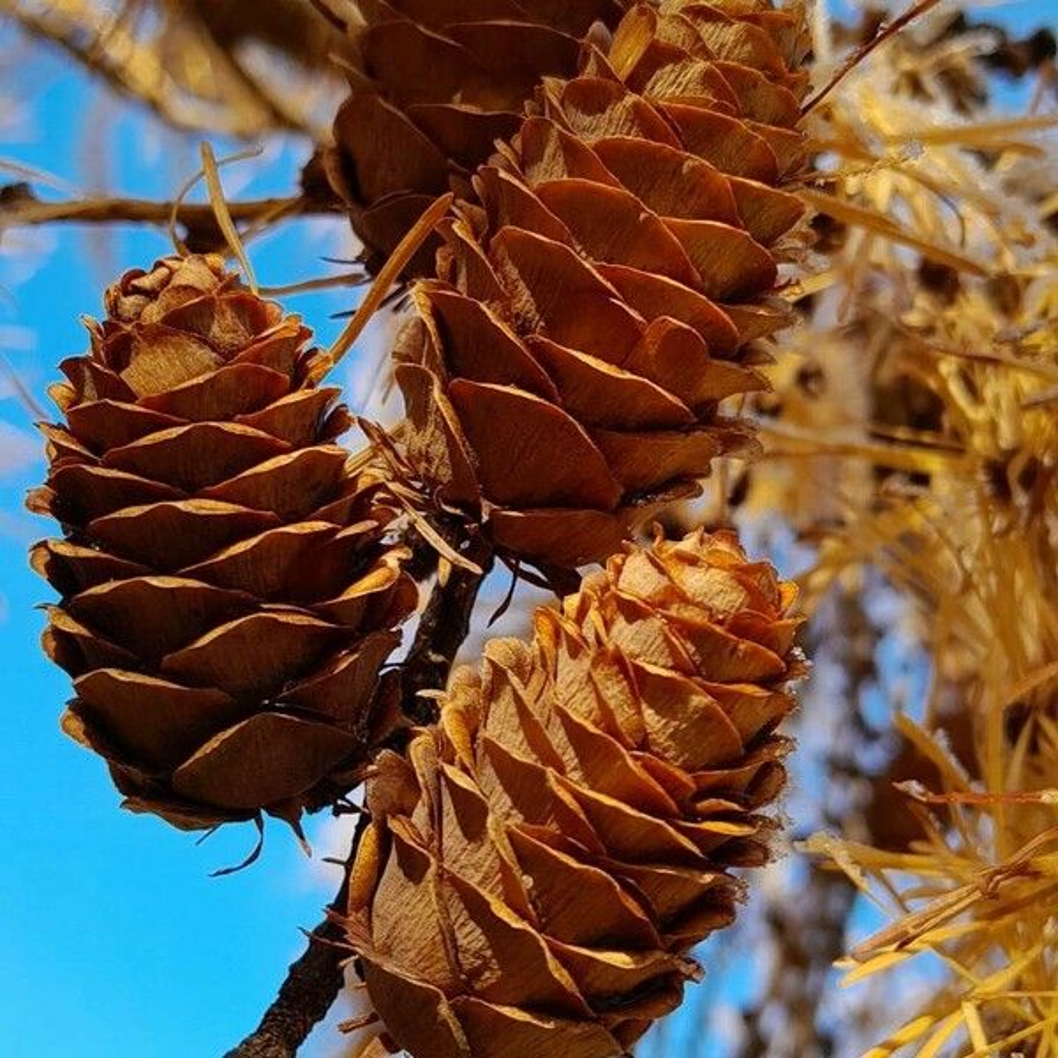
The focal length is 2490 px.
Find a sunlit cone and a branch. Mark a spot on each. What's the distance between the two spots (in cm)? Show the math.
Sunlit cone: at (216, 554), depth ≈ 14.1 cm
Branch: at (325, 937), depth ≈ 14.1 cm
Difference in the image plane ≈ 2.3 cm
Depth difference = 14.1 − 14.1 = 0.0 cm
Distance = √(difference in the image plane² + depth difference²) = √(2.3² + 0.0²) = 2.3 cm
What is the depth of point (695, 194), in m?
0.148
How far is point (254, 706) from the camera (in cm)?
14.3
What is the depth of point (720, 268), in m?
0.149
